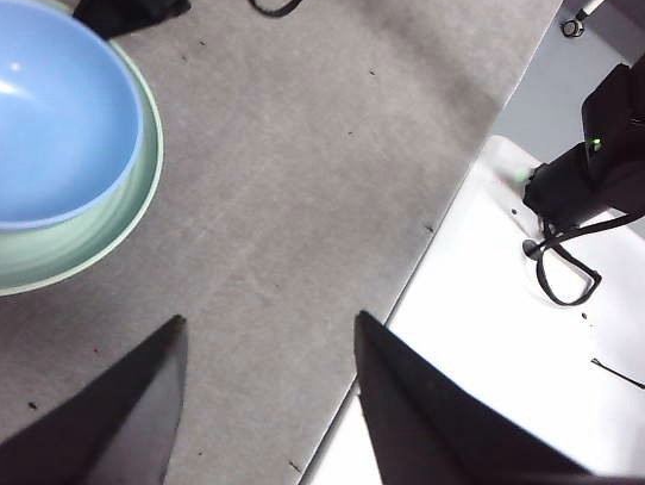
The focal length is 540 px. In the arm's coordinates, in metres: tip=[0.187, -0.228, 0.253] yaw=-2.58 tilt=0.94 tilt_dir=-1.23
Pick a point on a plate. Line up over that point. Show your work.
Plate: at (39, 259)
Spot straight below the gripper: (161, 453)
Error right in the image ≈ -0.080 m
Error up in the image ≈ 0.088 m
Image right, in the arm's axes = (cos(yaw), sin(yaw)) = (cos(-2.58), sin(-2.58)) = (-0.846, -0.533)
Image up, in the arm's axes = (-sin(yaw), cos(yaw)) = (0.533, -0.846)
Move = error right × image right + error up × image up = -0.080 × (-0.846, -0.533) + 0.088 × (0.533, -0.846) = (0.115, -0.032) m
Target = tip + move = (0.187, -0.228) + (0.115, -0.032) = (0.302, -0.260) m
Distance to move = √(0.115² + (-0.032)²) = 0.119 m
Lined up to begin with (within 0.02 m)? 0.119 ≥ 0.02, so no
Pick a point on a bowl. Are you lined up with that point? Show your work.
Bowl: at (4, 105)
Spot straight below the gripper: (161, 453)
Error right in the image ≈ -0.118 m
Error up in the image ≈ 0.177 m
Image right, in the arm's axes = (cos(yaw), sin(yaw)) = (cos(-2.58), sin(-2.58)) = (-0.846, -0.533)
Image up, in the arm's axes = (-sin(yaw), cos(yaw)) = (0.533, -0.846)
Move = error right × image right + error up × image up = -0.118 × (-0.846, -0.533) + 0.177 × (0.533, -0.846) = (0.194, -0.087) m
Target = tip + move = (0.187, -0.228) + (0.194, -0.087) = (0.381, -0.315) m
Distance to move = √(0.194² + (-0.087)²) = 0.213 m
Lined up (within 0.02 m)? 0.213 ≥ 0.02, so no
